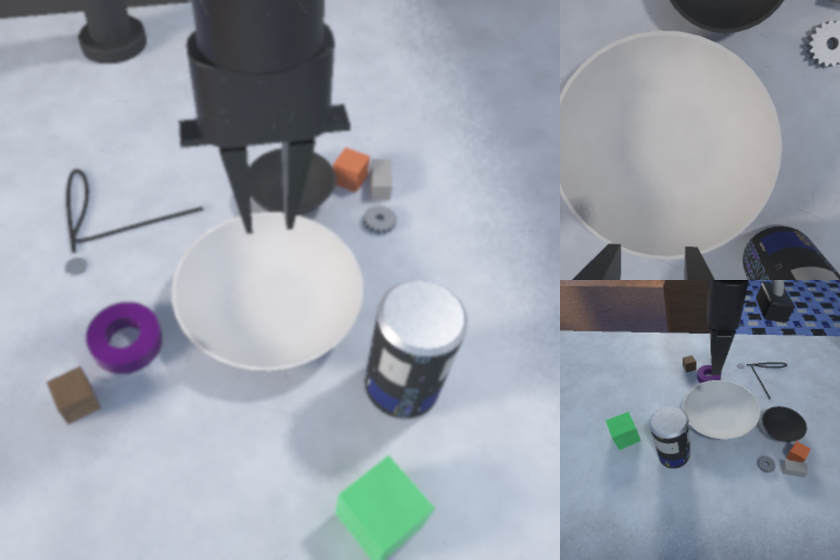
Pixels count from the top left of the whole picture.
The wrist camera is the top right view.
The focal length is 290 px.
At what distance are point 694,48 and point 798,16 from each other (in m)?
0.093

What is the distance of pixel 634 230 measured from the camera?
0.246m

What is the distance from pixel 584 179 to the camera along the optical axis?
23.8cm

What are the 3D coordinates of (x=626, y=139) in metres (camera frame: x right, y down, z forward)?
(-0.064, 0.000, 0.251)

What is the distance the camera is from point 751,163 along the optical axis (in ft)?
0.805

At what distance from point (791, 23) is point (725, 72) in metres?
0.072

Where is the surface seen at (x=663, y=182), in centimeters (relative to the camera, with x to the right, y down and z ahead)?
(-3.3, 3.8, 25.9)

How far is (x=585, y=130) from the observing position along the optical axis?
0.774ft

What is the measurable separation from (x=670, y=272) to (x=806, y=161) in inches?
6.37

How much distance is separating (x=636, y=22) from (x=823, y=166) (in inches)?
7.95

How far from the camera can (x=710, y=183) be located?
260mm

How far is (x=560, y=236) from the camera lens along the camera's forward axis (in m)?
0.266

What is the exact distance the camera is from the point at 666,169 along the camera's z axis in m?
0.257

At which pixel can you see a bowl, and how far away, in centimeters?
(665,144), 25.3 centimeters

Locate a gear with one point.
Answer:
(839, 43)

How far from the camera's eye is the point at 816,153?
0.876 ft
